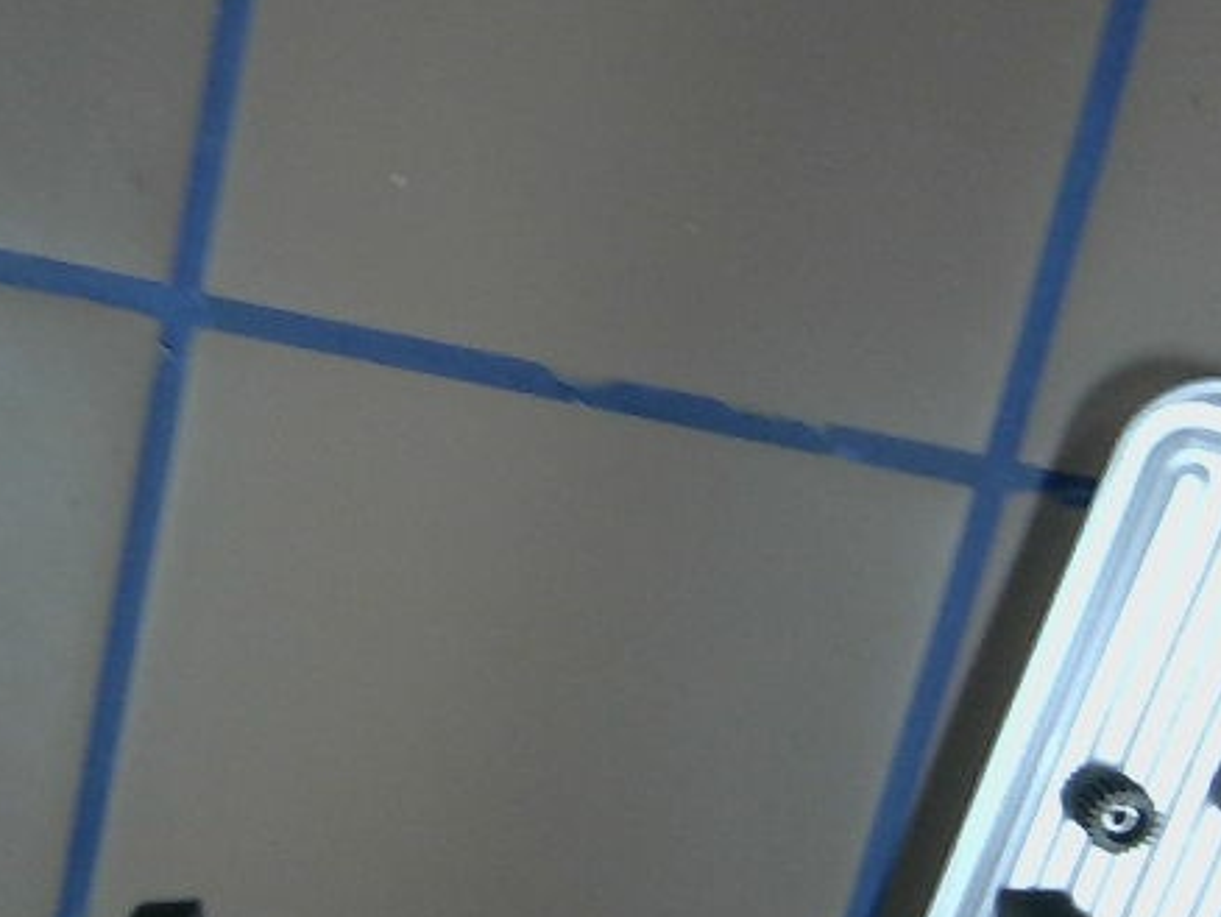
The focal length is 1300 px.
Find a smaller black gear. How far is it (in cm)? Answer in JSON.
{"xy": [1108, 801], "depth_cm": 38.3}
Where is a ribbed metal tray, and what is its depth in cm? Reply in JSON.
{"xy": [1211, 634], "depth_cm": 38.3}
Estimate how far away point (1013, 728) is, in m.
0.39
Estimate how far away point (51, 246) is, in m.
0.37
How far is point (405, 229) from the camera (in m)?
0.37
